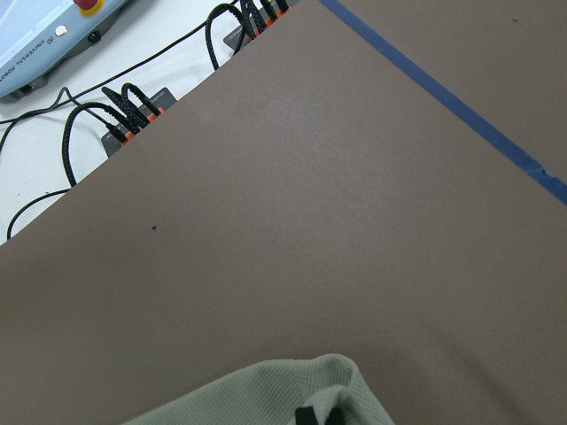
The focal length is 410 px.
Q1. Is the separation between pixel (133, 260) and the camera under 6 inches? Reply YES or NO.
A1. NO

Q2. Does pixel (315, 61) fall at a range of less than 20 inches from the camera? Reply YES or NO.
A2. YES

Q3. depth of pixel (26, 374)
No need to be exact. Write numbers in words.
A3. eleven inches

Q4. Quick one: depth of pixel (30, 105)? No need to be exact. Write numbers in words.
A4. twenty-one inches

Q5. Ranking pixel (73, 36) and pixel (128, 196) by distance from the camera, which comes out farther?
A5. pixel (73, 36)

